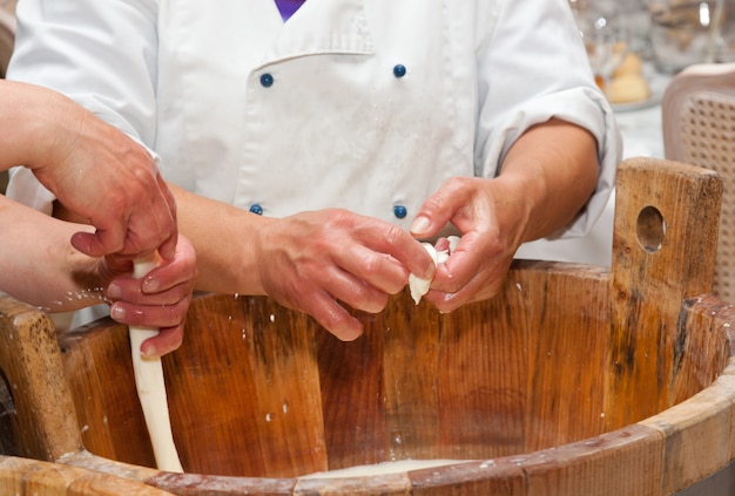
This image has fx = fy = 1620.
Q: Estimate the distance from the camera to the stretched cheese at pixel (153, 389). Round it.
A: 6 ft
Q: Is point (142, 276) nearer to the point the photo was taken from than point (377, 175)?
A: yep
Q: From the camera's point of view, is point (19, 331) more than 4 ft away?
A: yep
Q: What distance is point (25, 420) from the camera at? Round it.
A: 5 ft
Q: If you stretched a string from point (25, 420) straight to point (377, 175), how long would it be? Round it.
A: 2 ft
